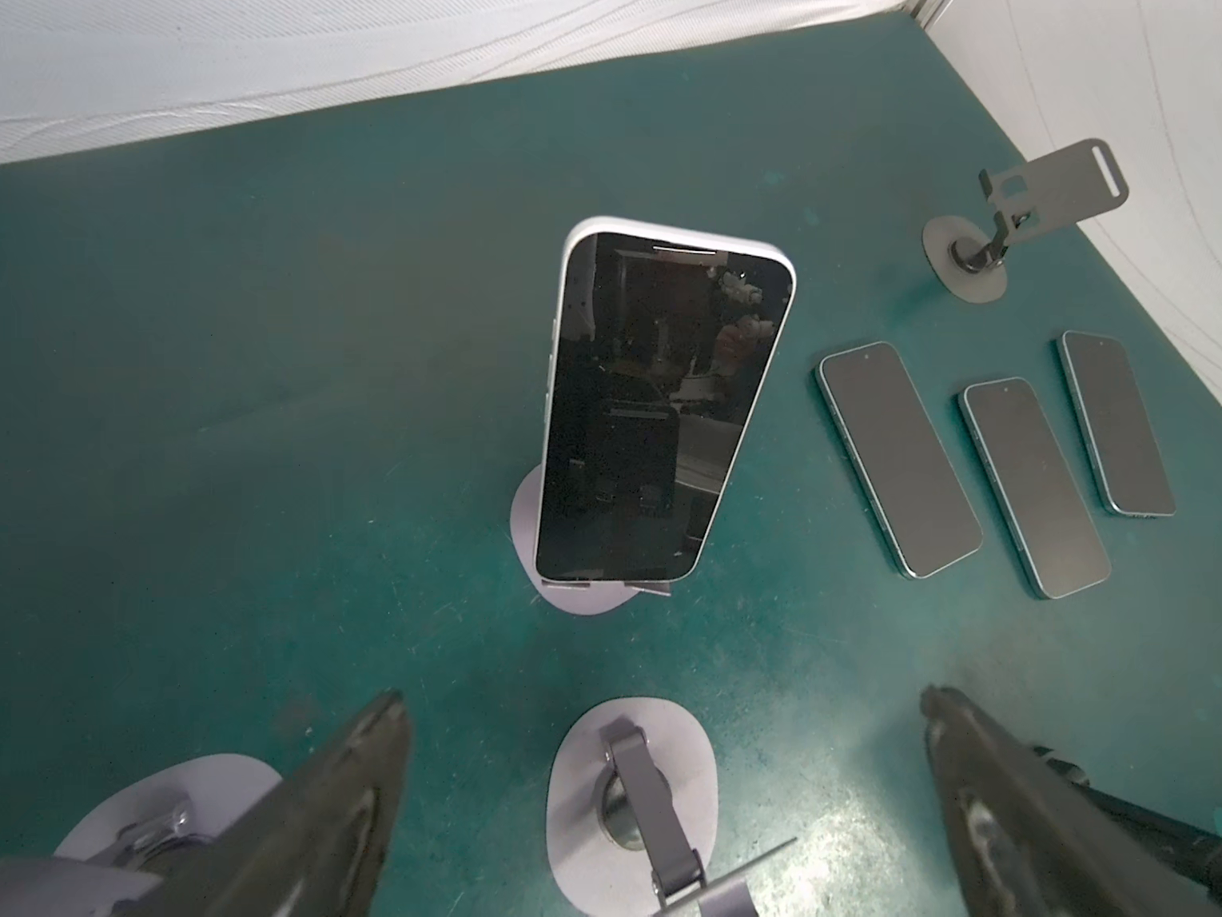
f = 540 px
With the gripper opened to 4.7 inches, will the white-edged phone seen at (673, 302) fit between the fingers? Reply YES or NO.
YES
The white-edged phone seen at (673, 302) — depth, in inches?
6.3 inches
